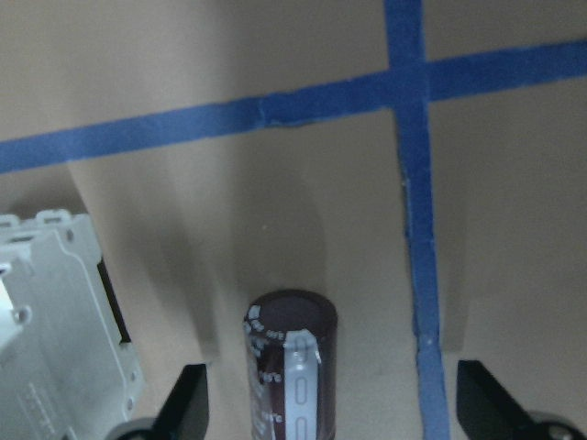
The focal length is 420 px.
- Estimate depth: the surface at (183, 161). Give it in inches. Leave out the unit.
= 5.3
- Say which is more distant from the camera: the surface at (491, 109) or the surface at (156, 295).
= surface at (156, 295)
- How far away does the surface at (477, 30) sit from the point where this was shot in inches? Leave out the unit.
= 4.5
